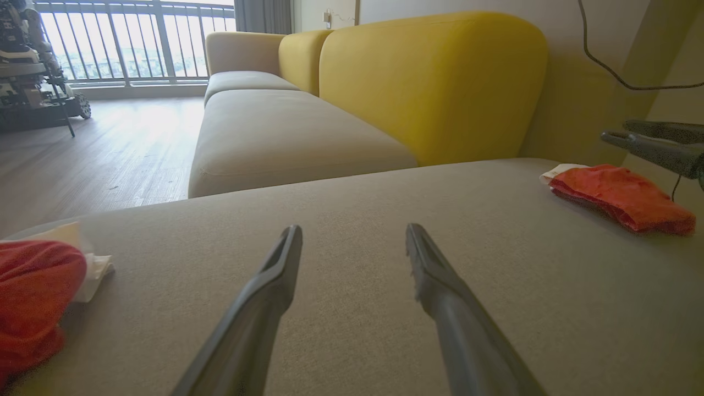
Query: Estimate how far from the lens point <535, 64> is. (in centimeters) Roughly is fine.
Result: 67 cm
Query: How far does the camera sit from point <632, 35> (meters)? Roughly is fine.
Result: 0.54 m
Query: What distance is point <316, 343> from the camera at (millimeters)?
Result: 193 mm
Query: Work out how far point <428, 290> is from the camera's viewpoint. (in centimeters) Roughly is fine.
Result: 8 cm
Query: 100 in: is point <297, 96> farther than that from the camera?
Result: no
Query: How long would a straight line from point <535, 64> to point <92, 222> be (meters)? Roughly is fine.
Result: 0.95 m
